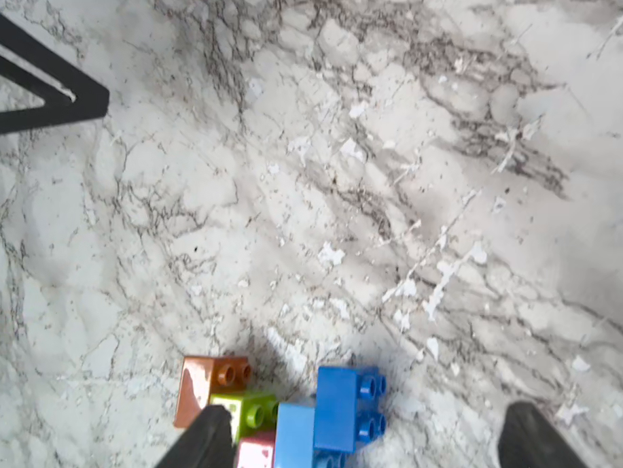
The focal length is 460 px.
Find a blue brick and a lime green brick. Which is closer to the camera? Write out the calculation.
Blue brick: pixel (349, 389), depth ≈ 20.1 cm
Lime green brick: pixel (250, 406), depth ≈ 22.2 cm
Compare the depths: 20.1 < 22.2
Closer to the camera: blue brick
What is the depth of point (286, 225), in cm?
27.6
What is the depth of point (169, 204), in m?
0.313
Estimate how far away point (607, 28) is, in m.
0.242
